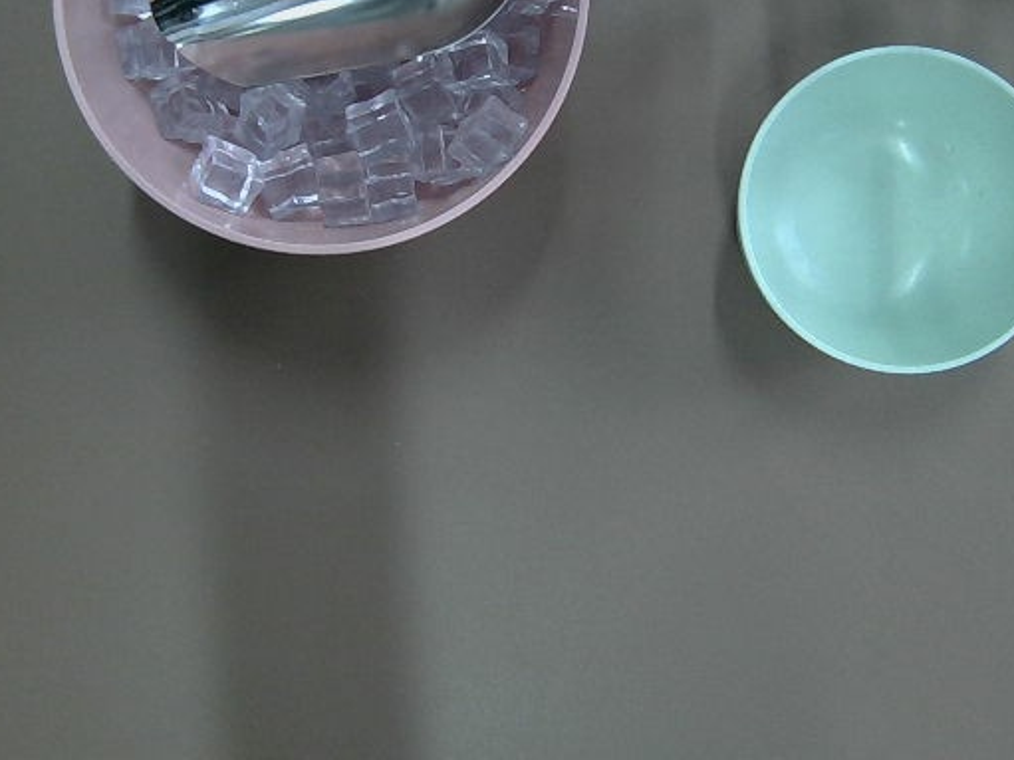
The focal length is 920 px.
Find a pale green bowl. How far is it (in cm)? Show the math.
Location: (905, 199)
Endpoints: (903, 46), (903, 372)
Apparent size = 372 − 46 = 326 px
True size ≈ 13.5 cm
Depth = focal length × true size ÷ apparent size = 920 × 13.5 ÷ 326 = 38.1 cm
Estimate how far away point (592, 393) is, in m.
0.427
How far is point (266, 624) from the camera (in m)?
0.425
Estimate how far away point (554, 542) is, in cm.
42.5
